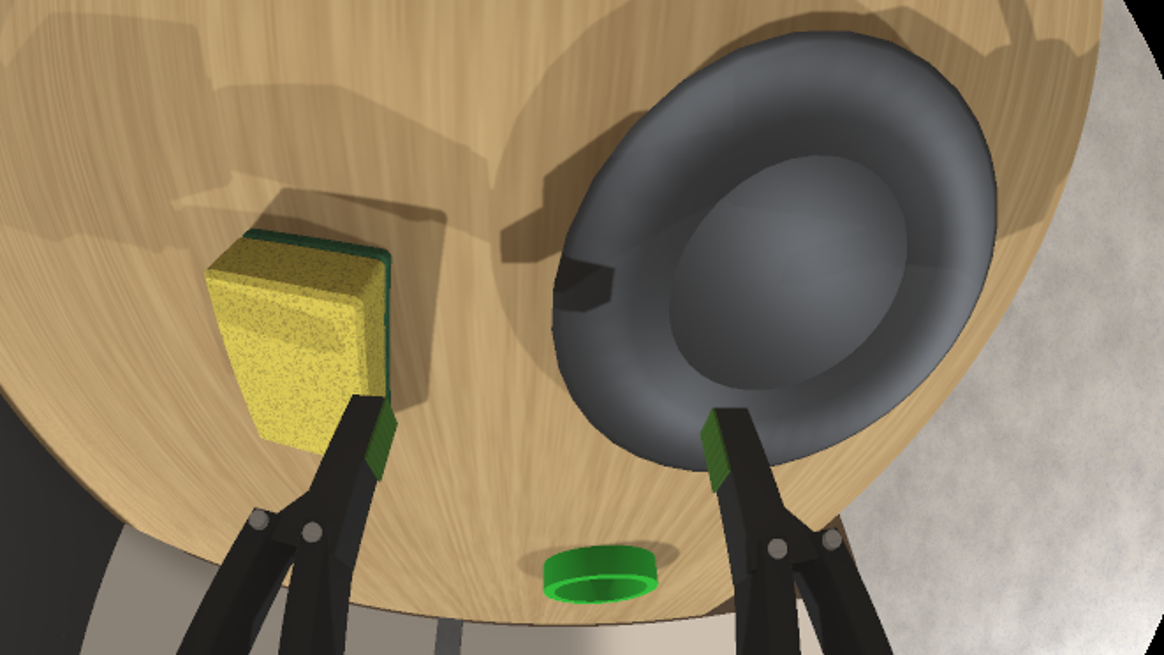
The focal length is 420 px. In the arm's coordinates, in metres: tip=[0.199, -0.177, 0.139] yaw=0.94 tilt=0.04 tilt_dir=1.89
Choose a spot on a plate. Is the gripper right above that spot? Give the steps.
Plate: pixel (777, 249)
Going straight down, the gripper lands at: (549, 302)
Offset right in the image ~ 0.075 m
Offset up in the image ~ 0.029 m
Image right, in the arm's axes = (cos(yaw), sin(yaw)) = (cos(0.94), sin(0.94)) = (0.590, 0.808)
Image up, in the arm's axes = (-sin(yaw), cos(yaw)) = (-0.808, 0.590)
Move = offset right * image right + offset up * image up = 0.075 * (0.590, 0.808) + 0.029 * (-0.808, 0.590) = (0.021, 0.078) m
Goal = tip + move = (0.199, -0.177) + (0.021, 0.078) = (0.220, -0.099) m
Length of the move = sqrt(0.021**2 + 0.078**2) = 0.081 m
Lined up (within 0.02 m)? 0.081 >= 0.02, so no
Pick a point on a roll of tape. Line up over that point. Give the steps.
Roll of tape: pixel (599, 567)
Going straight down, the gripper lands at: (549, 302)
Offset right in the image ~ 0.041 m
Offset up in the image ~ -0.217 m
Image right, in the arm's axes = (cos(yaw), sin(yaw)) = (cos(0.94), sin(0.94)) = (0.590, 0.808)
Image up, in the arm's axes = (-sin(yaw), cos(yaw)) = (-0.808, 0.590)
Move = offset right * image right + offset up * image up = 0.041 * (0.590, 0.808) + (-0.217) * (-0.808, 0.590) = (0.200, -0.095) m
Goal = tip + move = (0.199, -0.177) + (0.200, -0.095) = (0.399, -0.272) m
Length of the move = sqrt(0.200**2 + (-0.095)**2) = 0.221 m
Lined up before the move (within 0.02 m)? 0.221 >= 0.02, so no
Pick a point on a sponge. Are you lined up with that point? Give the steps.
Sponge: pixel (303, 330)
Going straight down, the gripper lands at: (549, 302)
Offset right in the image ~ -0.075 m
Offset up in the image ~ 0.012 m (as if seen from straight overhead; perspective puts the point's pixel below the landing spot)
Image right, in the arm's axes = (cos(yaw), sin(yaw)) = (cos(0.94), sin(0.94)) = (0.590, 0.808)
Image up, in the arm's axes = (-sin(yaw), cos(yaw)) = (-0.808, 0.590)
Move = offset right * image right + offset up * image up = -0.075 * (0.590, 0.808) + 0.012 * (-0.808, 0.590) = (-0.054, -0.054) m
Goal = tip + move = (0.199, -0.177) + (-0.054, -0.054) = (0.145, -0.231) m
Length of the move = sqrt((-0.054)**2 + (-0.054)**2) = 0.076 m
Lined up (within 0.02 m)? 0.076 >= 0.02, so no
